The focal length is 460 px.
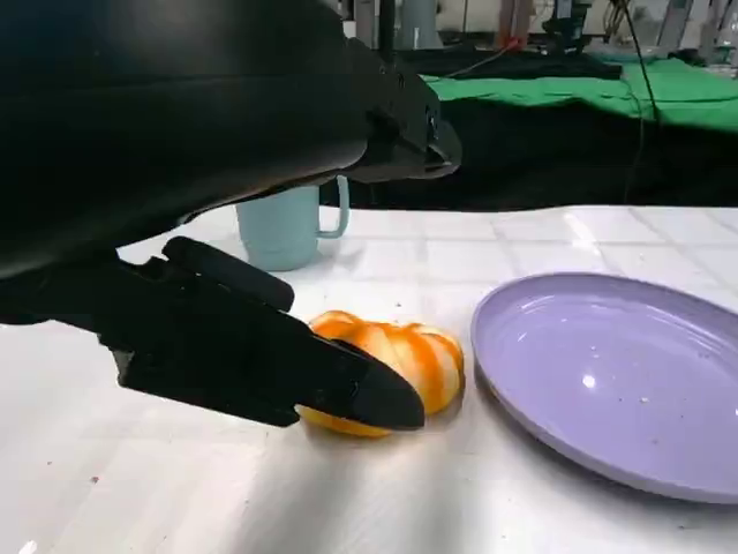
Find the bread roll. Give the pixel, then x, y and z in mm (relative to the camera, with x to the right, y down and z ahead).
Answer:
(418, 360), at (24, 46, 253)

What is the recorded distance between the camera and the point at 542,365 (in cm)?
29.6

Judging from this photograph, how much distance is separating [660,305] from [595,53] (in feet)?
3.707

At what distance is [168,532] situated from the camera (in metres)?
0.203

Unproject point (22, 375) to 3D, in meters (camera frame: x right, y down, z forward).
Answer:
(-0.230, 0.063, 0.293)

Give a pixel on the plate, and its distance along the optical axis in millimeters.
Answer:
(610, 381), 284 millimeters

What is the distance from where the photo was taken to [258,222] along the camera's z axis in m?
0.394

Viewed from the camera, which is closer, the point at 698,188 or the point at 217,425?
the point at 217,425

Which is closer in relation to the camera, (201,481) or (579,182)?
(201,481)

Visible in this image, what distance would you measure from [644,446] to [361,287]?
0.236m

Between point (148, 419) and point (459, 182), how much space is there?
0.672m

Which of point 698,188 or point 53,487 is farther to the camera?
point 698,188

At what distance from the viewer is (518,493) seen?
0.729ft

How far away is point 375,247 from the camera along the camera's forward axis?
0.471m

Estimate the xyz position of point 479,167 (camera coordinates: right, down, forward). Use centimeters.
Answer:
(18.4, -19.7, 80.4)

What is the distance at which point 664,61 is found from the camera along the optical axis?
125.9 centimetres

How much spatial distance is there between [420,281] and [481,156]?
46.8 cm

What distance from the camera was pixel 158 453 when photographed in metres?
0.241

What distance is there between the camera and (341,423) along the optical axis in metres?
0.246
